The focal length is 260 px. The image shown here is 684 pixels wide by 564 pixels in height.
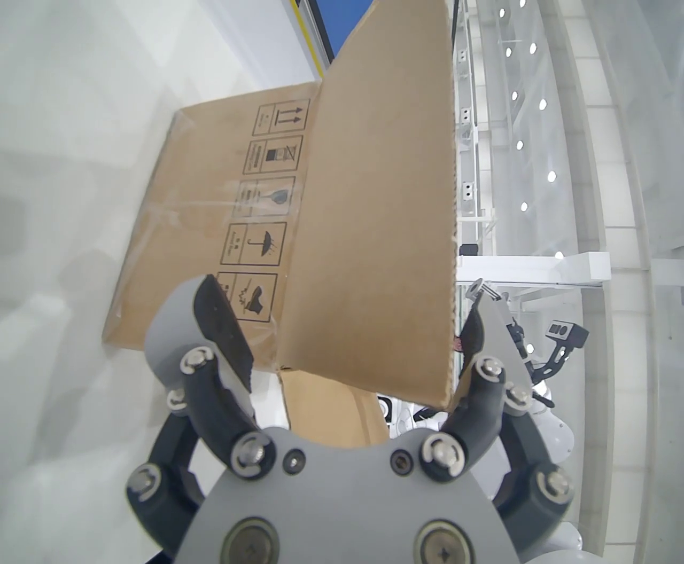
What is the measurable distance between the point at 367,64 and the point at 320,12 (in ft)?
8.09

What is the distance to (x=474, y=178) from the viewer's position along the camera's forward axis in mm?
5861

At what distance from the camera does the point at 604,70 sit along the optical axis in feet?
11.45

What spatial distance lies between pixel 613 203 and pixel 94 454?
213.29 inches

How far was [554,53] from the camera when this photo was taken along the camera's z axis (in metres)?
4.26

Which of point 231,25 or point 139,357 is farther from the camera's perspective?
point 231,25

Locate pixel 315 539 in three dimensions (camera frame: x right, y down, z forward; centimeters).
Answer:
(-0.7, 5.1, 4.8)

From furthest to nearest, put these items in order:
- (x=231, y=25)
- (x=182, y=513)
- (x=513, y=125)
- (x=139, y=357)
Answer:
(x=513, y=125), (x=231, y=25), (x=139, y=357), (x=182, y=513)

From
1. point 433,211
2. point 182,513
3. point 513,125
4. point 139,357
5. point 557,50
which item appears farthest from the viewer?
point 513,125

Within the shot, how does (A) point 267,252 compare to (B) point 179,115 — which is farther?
(B) point 179,115

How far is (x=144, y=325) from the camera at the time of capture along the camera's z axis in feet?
0.61

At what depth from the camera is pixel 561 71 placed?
4.22 metres

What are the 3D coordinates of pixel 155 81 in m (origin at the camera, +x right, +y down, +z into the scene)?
(-0.184, -0.191, 0.226)

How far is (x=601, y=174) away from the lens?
3.53m

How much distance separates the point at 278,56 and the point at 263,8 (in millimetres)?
239

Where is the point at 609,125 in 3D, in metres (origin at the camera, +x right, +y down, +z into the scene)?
(3.986, -2.393, 3.491)

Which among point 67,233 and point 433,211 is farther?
point 67,233

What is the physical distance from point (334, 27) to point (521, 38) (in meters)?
5.90

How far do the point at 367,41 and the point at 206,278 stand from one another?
0.571 ft

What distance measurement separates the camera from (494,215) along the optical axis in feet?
18.76

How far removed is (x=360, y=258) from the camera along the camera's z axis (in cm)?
11.8

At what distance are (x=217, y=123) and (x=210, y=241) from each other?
0.12 meters

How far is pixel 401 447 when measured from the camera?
0.203 feet
